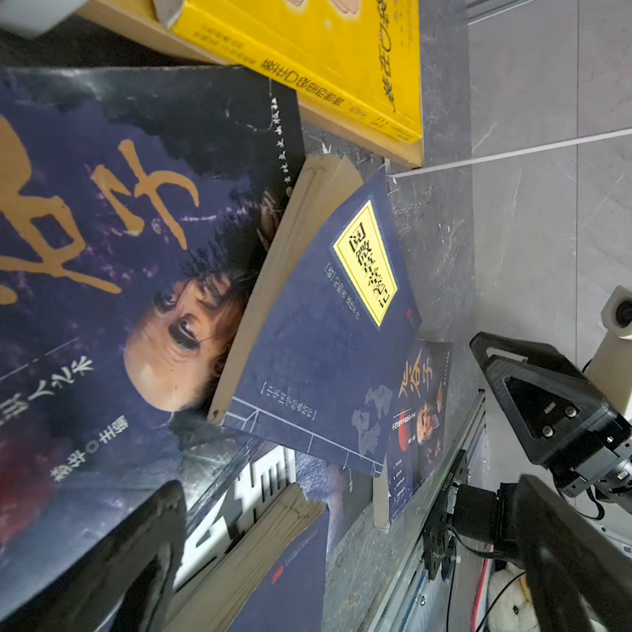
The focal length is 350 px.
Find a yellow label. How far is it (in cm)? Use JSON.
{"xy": [358, 246], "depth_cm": 19.5}
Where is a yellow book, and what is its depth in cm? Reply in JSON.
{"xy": [340, 49], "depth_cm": 18.1}
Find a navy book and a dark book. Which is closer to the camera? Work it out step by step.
Navy book: at (323, 369), depth ~ 19.0 cm
Dark book: at (414, 442), depth ~ 36.9 cm
Depths: 19.0 < 36.9
Closer: navy book
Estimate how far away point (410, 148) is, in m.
0.30
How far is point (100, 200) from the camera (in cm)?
10.8
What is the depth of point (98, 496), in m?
0.10
